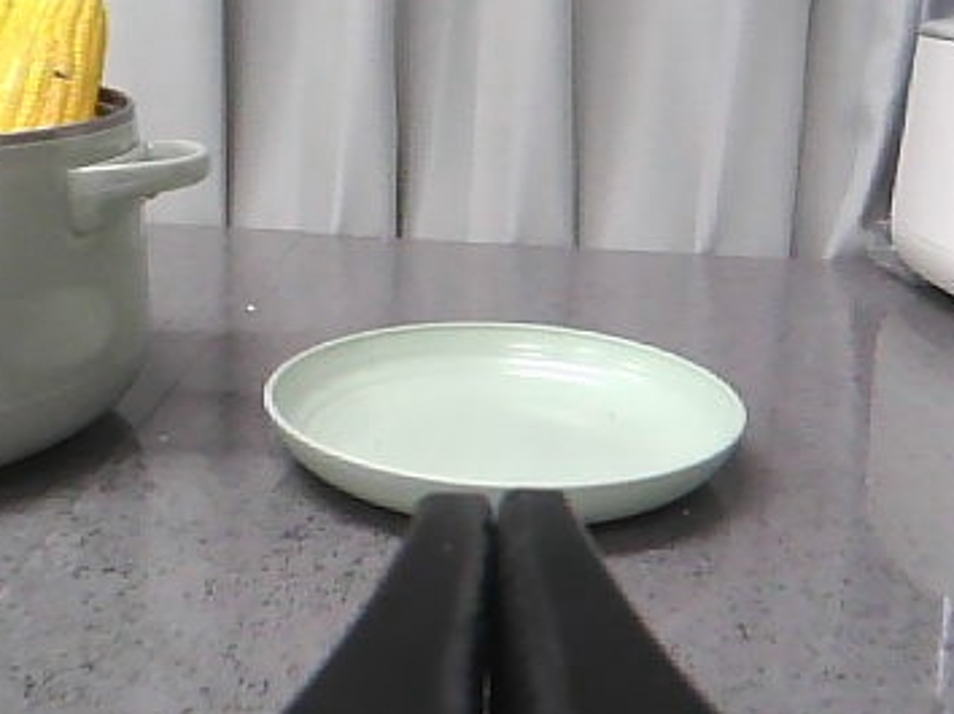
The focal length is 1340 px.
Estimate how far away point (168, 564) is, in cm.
45.3
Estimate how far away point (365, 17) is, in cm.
90.8
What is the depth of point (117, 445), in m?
0.549
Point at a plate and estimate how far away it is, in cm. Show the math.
Position in the image: (400, 413)
Endpoints: (264, 406), (740, 433)
Span in the image = √((740 − 264)² + (433 − 406)²) = 477 px
Actual span ≈ 18.7 cm
Distance = focal length × actual span ÷ span in the image = 1340 × 18.7 ÷ 477 = 52.5 cm
